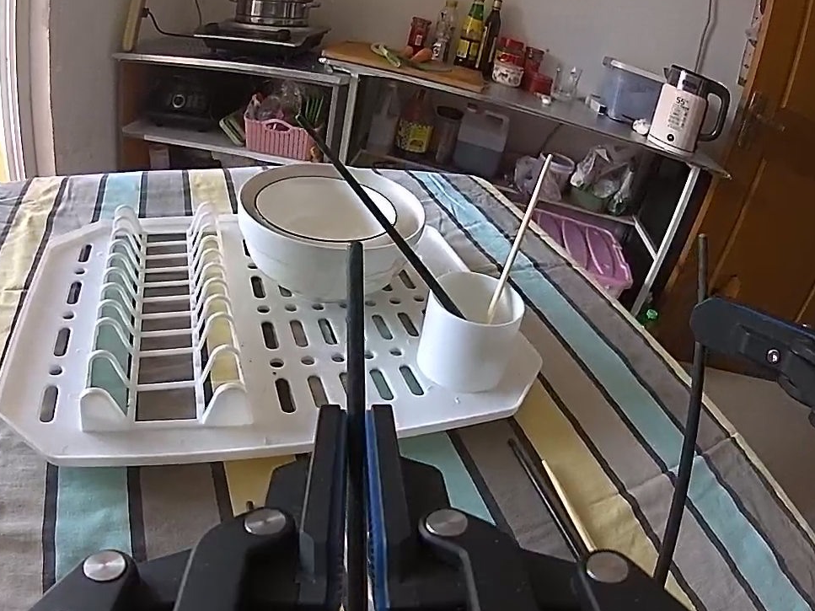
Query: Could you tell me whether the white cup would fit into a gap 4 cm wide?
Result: no
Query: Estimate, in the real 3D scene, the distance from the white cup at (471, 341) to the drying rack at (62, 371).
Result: 27.9 cm
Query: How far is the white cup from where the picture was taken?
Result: 33.5 cm
